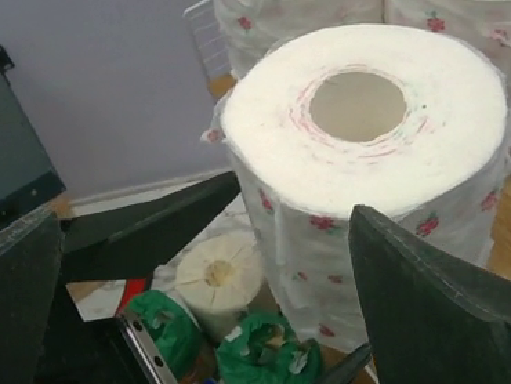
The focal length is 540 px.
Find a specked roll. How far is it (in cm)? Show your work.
Position in the image: (384, 118)
Opposite edges: (250, 215), (510, 138)
Apparent size = √((510 - 250)² + (215 - 138)²) = 271 px
Physical size ≈ 10.3 cm
Depth = focal length × physical size / apparent size = 540 × 10.3 / 271 = 20.5 cm
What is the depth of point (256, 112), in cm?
22.6
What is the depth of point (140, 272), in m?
0.262
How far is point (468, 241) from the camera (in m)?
0.208
